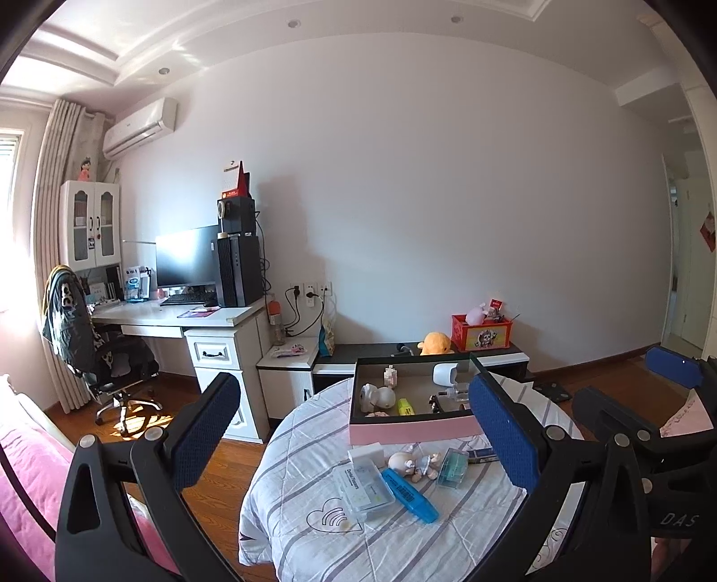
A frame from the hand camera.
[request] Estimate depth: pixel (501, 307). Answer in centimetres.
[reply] Approx. 162 cm
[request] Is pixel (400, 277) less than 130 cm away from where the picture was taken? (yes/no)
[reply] No
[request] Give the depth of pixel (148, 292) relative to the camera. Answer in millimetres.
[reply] Approx. 1716 mm
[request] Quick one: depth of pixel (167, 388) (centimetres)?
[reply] Approx. 178 cm
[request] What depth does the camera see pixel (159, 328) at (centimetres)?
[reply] Approx. 119 cm
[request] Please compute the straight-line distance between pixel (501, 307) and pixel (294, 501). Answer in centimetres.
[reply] Approx. 171 cm
